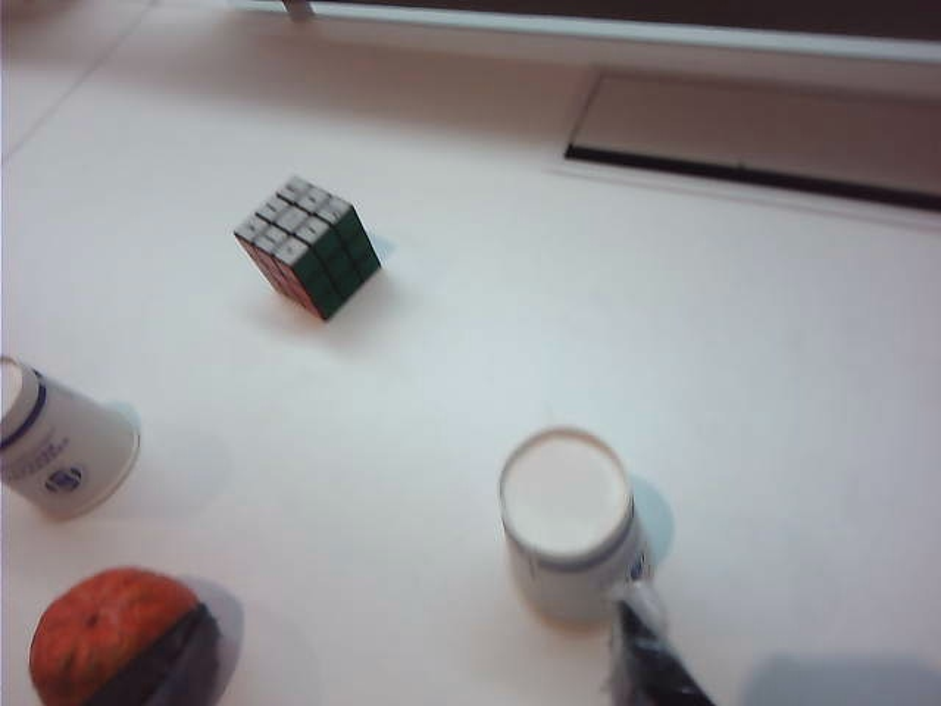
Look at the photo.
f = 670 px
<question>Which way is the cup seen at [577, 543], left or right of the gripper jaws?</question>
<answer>right</answer>
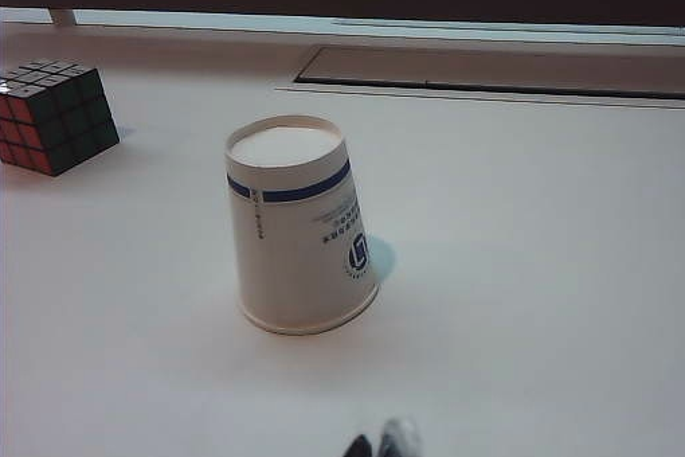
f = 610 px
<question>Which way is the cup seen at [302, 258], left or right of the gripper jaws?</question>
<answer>left</answer>
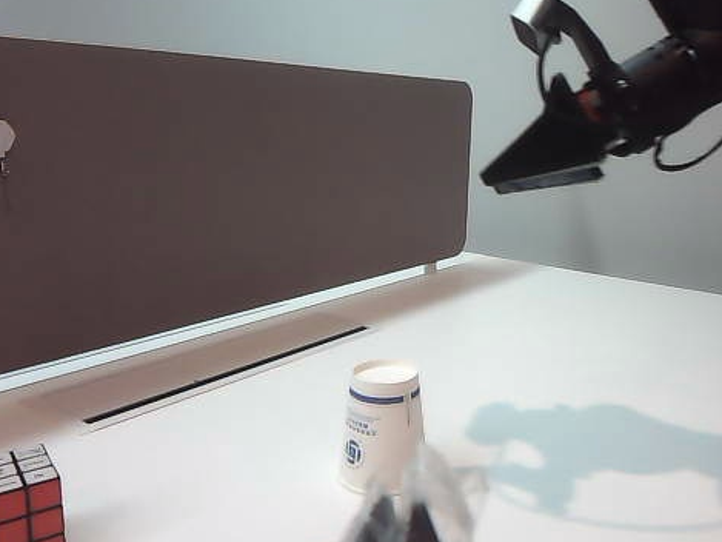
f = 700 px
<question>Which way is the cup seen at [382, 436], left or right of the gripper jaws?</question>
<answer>left</answer>
